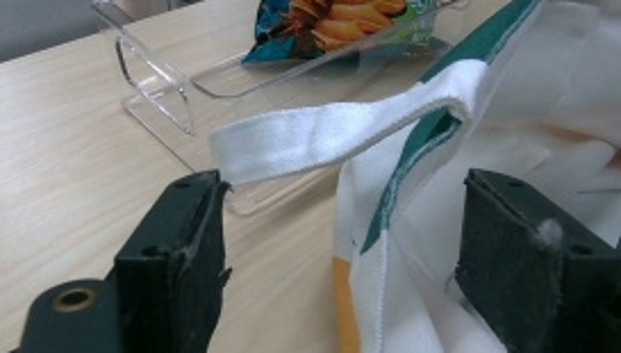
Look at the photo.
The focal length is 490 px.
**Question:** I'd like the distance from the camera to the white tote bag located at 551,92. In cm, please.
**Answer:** 26.3

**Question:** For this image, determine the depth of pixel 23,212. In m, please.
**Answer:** 0.273

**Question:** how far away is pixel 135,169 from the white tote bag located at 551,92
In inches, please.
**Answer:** 9.5

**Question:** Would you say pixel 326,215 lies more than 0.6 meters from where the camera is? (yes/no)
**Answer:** No

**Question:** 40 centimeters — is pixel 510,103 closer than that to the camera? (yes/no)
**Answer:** Yes

